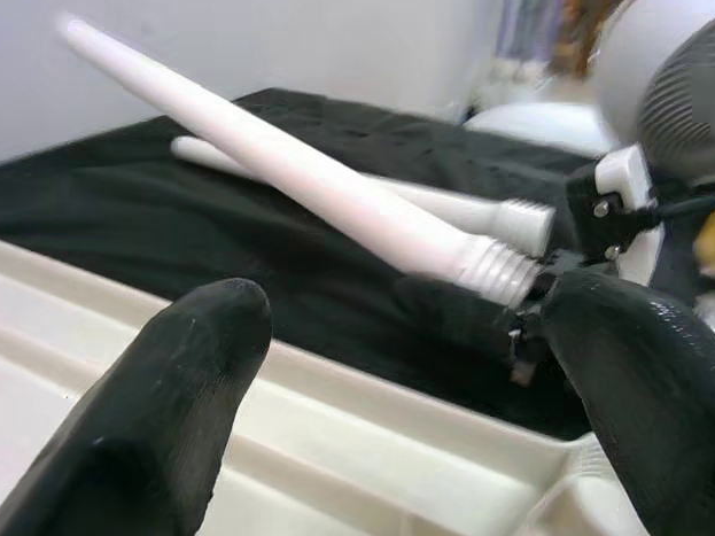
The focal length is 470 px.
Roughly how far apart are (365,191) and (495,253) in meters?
0.087

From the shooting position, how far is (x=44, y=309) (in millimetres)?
290

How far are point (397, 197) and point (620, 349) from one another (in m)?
0.220

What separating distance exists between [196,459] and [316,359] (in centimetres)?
17.0

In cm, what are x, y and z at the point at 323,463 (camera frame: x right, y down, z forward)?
(-1.5, 8.6, 20.6)

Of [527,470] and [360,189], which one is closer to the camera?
[527,470]

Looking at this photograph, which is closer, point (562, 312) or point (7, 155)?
point (562, 312)

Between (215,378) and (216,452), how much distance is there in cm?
1.3

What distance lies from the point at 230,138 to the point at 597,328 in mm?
297

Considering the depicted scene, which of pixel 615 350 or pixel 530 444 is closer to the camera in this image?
pixel 615 350

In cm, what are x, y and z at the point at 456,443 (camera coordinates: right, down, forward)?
(4.6, 8.1, 21.4)

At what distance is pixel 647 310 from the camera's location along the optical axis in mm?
70

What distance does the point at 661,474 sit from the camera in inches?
2.64

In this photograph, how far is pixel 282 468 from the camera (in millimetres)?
202

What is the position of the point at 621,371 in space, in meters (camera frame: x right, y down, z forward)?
(0.042, 0.017, 0.074)

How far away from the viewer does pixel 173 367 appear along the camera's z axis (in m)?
0.065

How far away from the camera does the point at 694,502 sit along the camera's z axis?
0.202ft

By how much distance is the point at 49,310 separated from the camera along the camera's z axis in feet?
0.950

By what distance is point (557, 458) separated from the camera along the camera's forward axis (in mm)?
200

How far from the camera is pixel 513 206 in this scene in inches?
13.19

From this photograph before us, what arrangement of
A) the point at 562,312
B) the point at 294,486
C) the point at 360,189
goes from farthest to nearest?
the point at 360,189 > the point at 294,486 > the point at 562,312

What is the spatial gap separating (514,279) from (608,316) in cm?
16.9

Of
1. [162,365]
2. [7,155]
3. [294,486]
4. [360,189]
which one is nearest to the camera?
[162,365]
